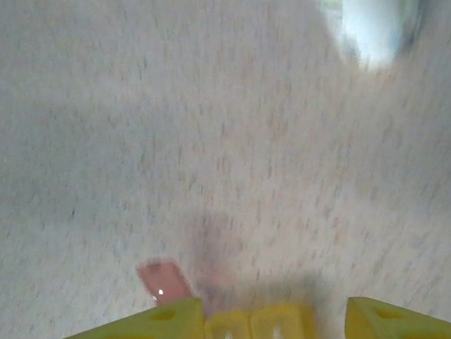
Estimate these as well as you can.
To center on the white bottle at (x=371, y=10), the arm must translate right.
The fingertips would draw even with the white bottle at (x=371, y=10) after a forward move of 112 mm.
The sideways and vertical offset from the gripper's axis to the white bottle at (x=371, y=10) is 46 mm right and 76 mm up.
